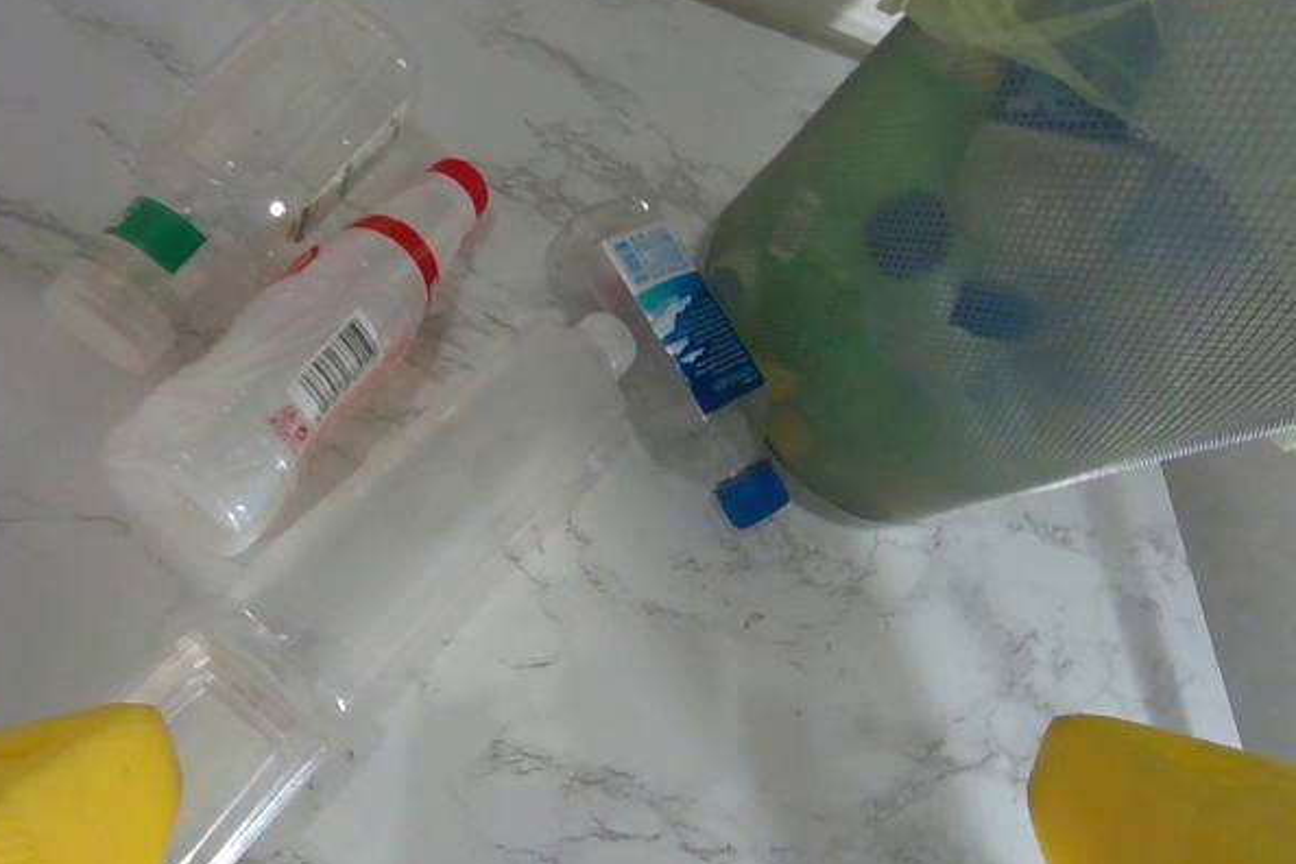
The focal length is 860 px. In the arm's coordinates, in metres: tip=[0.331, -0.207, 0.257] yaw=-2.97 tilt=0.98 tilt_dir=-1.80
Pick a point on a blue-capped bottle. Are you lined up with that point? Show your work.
Blue-capped bottle: at (681, 363)
Going straight down, the gripper lands at: (257, 782)
Gap right in the image ≈ 0.145 m
Gap up in the image ≈ 0.178 m
Image right, in the arm's axes = (cos(yaw), sin(yaw)) = (cos(-2.97), sin(-2.97)) = (-0.985, -0.171)
Image up, in the arm's axes = (-sin(yaw), cos(yaw)) = (0.171, -0.985)
Move = gap right × image right + gap up × image up = 0.145 × (-0.985, -0.171) + 0.178 × (0.171, -0.985) = (-0.112, -0.200) m
Target = tip + move = (0.331, -0.207) + (-0.112, -0.200) = (0.219, -0.407) m
Length of the move = √((-0.112)² + (-0.200)²) = 0.229 m
Lined up (within 0.02 m)? 0.229 ≥ 0.02, so no
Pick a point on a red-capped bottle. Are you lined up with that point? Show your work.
Red-capped bottle: at (304, 374)
Going straight down, the gripper lands at: (257, 782)
Gap right in the image ≈ -0.012 m, ignoring height (the point only appears right of the landing spot because of the viewpoint)
Gap up in the image ≈ 0.129 m
Image right, in the arm's axes = (cos(yaw), sin(yaw)) = (cos(-2.97), sin(-2.97)) = (-0.985, -0.171)
Image up, in the arm's axes = (-sin(yaw), cos(yaw)) = (0.171, -0.985)
Move = gap right × image right + gap up × image up = -0.012 × (-0.985, -0.171) + 0.129 × (0.171, -0.985) = (0.034, -0.125) m
Target = tip + move = (0.331, -0.207) + (0.034, -0.125) = (0.365, -0.332) m
Length of the move = √(0.034² + (-0.125)²) = 0.130 m
Lined up (within 0.02 m)? 0.130 ≥ 0.02, so no
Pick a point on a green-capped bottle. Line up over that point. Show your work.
Green-capped bottle: at (249, 156)
Going straight down, the gripper lands at: (257, 782)
Gap right in the image ≈ -0.041 m
Gap up in the image ≈ 0.214 m
Image right, in the arm's axes = (cos(yaw), sin(yaw)) = (cos(-2.97), sin(-2.97)) = (-0.985, -0.171)
Image up, in the arm's axes = (-sin(yaw), cos(yaw)) = (0.171, -0.985)
Move = gap right × image right + gap up × image up = -0.041 × (-0.985, -0.171) + 0.214 × (0.171, -0.985) = (0.077, -0.204) m
Target = tip + move = (0.331, -0.207) + (0.077, -0.204) = (0.408, -0.411) m
Length of the move = √(0.077² + (-0.204)²) = 0.218 m
Lined up to begin with (within 0.02 m)? 0.218 ≥ 0.02, so no
